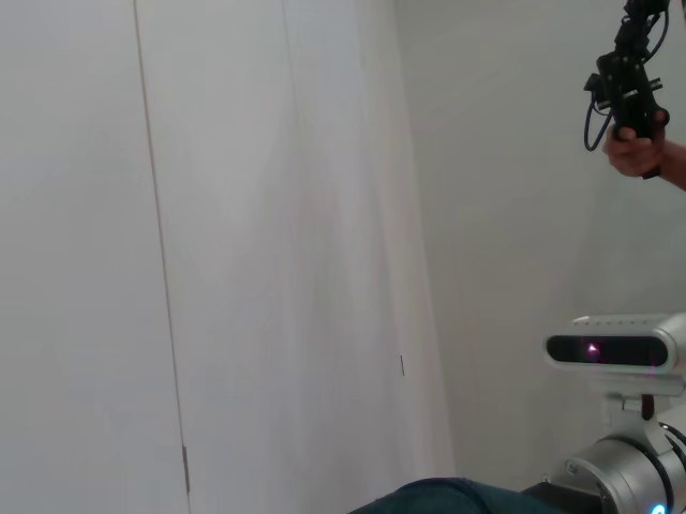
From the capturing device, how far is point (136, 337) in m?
0.56

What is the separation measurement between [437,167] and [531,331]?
0.46 meters

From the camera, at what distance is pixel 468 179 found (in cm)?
161.0

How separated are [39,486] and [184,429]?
0.17 metres

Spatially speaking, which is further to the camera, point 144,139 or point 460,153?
point 460,153

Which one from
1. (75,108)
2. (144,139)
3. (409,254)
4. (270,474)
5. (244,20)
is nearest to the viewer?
(75,108)

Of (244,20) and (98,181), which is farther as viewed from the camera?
(244,20)

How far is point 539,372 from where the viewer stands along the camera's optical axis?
152.3 centimetres

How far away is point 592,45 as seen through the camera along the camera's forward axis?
4.960 feet

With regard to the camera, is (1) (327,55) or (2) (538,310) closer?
(1) (327,55)

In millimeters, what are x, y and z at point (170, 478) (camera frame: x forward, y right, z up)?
(583, -146, -194)

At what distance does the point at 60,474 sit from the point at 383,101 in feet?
3.71

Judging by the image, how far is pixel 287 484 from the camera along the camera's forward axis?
2.567 ft

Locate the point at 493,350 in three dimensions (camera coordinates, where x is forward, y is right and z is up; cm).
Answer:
(156.6, 37.7, -21.7)

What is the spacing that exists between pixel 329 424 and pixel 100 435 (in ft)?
1.48

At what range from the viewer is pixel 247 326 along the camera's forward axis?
73.9 cm

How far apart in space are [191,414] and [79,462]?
0.14m

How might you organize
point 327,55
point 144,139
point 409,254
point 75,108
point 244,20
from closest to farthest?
1. point 75,108
2. point 144,139
3. point 244,20
4. point 327,55
5. point 409,254

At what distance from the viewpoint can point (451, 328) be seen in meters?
1.61

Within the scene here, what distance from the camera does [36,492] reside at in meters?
0.45

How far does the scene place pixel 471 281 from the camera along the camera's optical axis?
1595mm

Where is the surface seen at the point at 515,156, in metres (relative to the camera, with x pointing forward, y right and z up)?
(1.568, 0.428, 0.247)

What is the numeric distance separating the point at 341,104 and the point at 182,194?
57.0 cm
